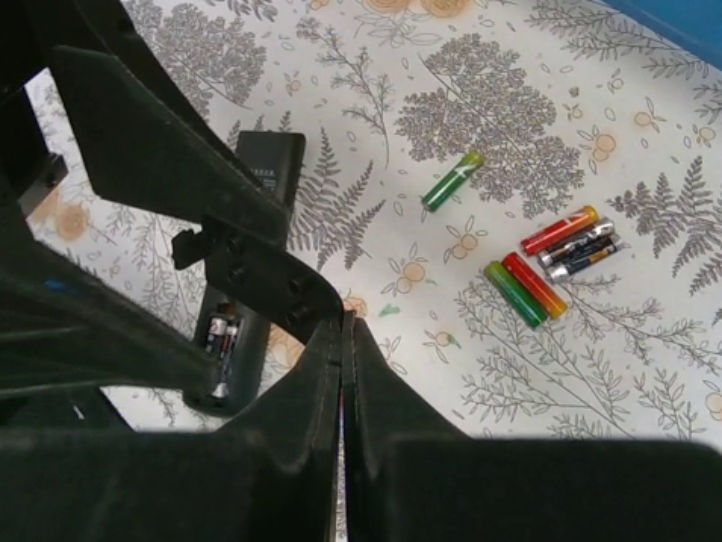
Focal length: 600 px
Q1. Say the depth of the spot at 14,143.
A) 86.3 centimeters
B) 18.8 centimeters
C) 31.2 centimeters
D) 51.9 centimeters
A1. B)

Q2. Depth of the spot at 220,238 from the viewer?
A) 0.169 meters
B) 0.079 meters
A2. A)

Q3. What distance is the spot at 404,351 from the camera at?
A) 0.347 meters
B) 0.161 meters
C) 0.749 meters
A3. A)

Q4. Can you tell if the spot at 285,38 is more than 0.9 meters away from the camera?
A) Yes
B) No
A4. B)

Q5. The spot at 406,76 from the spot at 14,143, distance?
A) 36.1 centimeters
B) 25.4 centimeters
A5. B)

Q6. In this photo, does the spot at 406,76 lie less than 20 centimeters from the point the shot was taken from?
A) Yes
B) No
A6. B)

